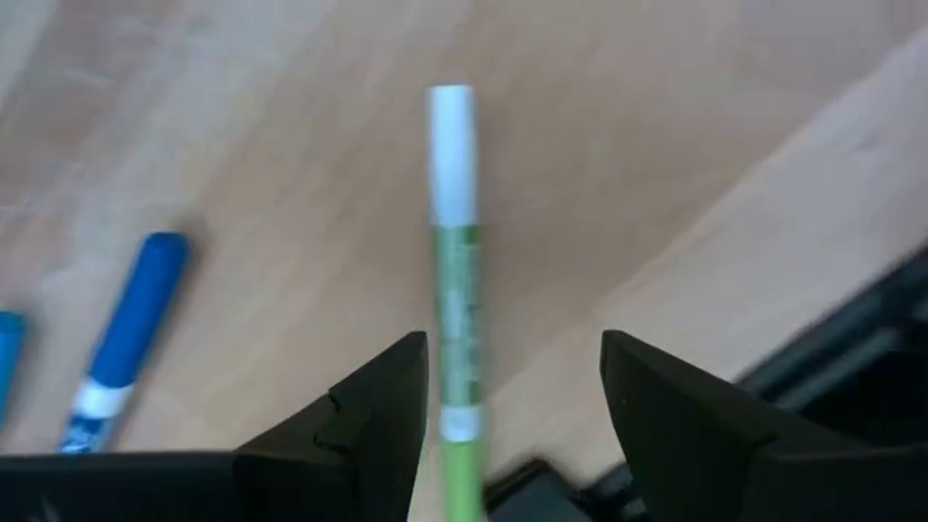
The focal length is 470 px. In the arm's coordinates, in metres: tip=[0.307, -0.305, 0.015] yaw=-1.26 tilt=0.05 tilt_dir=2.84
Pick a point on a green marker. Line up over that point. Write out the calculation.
Green marker: pixel (458, 290)
Spot straight below the gripper: (507, 307)
Error right in the image: about -0.013 m
Error up in the image: about 0.009 m
Image right, in the arm's axes = (cos(yaw), sin(yaw)) = (cos(-1.26), sin(-1.26)) = (0.306, -0.952)
Image up, in the arm's axes = (-sin(yaw), cos(yaw)) = (0.952, 0.306)
Move = error right * image right + error up * image up = -0.013 * (0.306, -0.952) + 0.009 * (0.952, 0.306) = (0.005, 0.015) m
New position = tip + move = (0.307, -0.305) + (0.005, 0.015) = (0.312, -0.290) m
Distance to move = sqrt(0.005^2 + 0.015^2) = 0.016 m
Lined up to begin with (within 0.02 m)? 0.016 < 0.02, so yes
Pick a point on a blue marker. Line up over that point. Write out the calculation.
Blue marker: pixel (123, 341)
Spot straight below the gripper: (507, 307)
Error right in the image: about -0.105 m
Error up in the image: about -0.006 m
Image right, in the arm's axes = (cos(yaw), sin(yaw)) = (cos(-1.26), sin(-1.26)) = (0.306, -0.952)
Image up, in the arm's axes = (-sin(yaw), cos(yaw)) = (0.952, 0.306)
Move = error right * image right + error up * image up = -0.105 * (0.306, -0.952) + (-0.006) * (0.952, 0.306) = (-0.038, 0.098) m
New position = tip + move = (0.307, -0.305) + (-0.038, 0.098) = (0.269, -0.207) m
Distance to move = sqrt((-0.038)^2 + 0.098^2) = 0.105 m
Lined up to begin with (within 0.02 m)? 0.105 >= 0.02, so no
